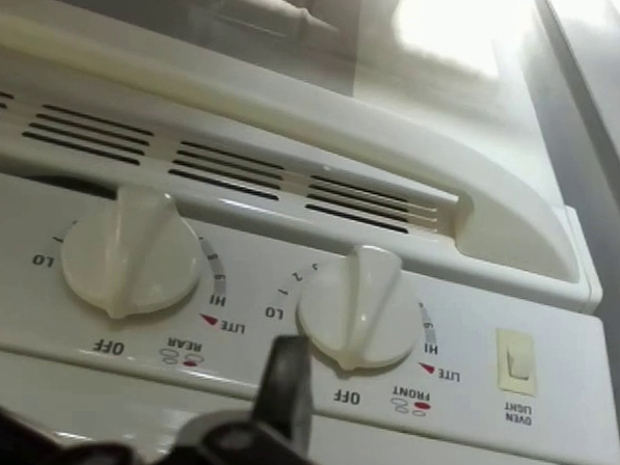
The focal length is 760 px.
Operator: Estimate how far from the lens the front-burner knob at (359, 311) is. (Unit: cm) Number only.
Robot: 29.2
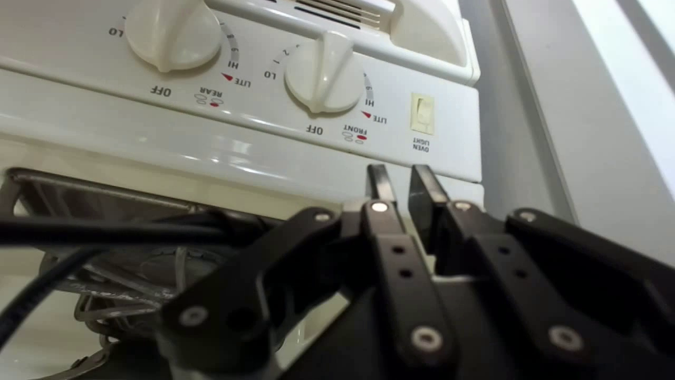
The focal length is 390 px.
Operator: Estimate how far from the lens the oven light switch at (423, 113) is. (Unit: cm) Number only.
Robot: 27.8
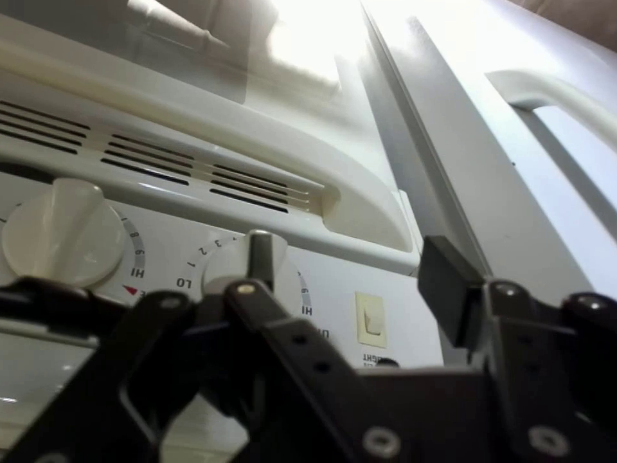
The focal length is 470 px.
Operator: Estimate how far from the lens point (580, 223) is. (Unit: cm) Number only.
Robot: 28.9
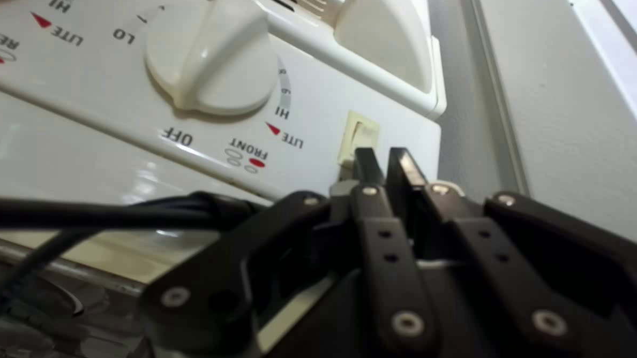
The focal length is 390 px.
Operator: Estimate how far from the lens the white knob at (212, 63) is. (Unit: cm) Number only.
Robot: 14.9
